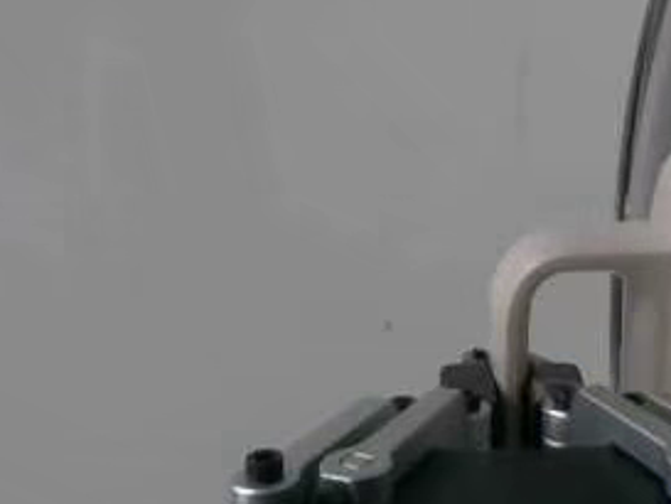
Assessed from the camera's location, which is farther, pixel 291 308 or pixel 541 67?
pixel 291 308

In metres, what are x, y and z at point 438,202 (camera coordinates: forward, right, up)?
(0.514, 0.067, 0.032)

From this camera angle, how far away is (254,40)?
505 millimetres

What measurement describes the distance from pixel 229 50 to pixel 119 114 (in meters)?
0.08

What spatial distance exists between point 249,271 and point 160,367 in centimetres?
8.8

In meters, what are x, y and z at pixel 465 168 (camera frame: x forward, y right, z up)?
(0.507, 0.084, 0.053)

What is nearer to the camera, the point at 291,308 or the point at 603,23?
the point at 603,23

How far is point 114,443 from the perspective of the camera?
577mm

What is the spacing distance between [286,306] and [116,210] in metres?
0.12

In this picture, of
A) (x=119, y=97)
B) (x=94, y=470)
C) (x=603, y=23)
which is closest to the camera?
(x=603, y=23)

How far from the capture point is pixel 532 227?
0.51 metres

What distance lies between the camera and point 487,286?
1.717 ft

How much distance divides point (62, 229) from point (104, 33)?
0.13 metres

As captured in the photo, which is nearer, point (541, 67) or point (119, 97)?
point (541, 67)

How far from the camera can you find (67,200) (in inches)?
21.44

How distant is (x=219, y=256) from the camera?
21.22 inches

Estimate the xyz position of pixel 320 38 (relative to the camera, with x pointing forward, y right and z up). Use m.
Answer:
(0.499, -0.008, 0.133)

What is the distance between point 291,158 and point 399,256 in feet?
0.30

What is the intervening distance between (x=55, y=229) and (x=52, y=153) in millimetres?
49

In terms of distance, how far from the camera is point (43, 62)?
0.53 metres

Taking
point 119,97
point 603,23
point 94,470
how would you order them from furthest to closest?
point 94,470
point 119,97
point 603,23

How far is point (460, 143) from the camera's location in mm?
504

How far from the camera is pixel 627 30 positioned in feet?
1.56
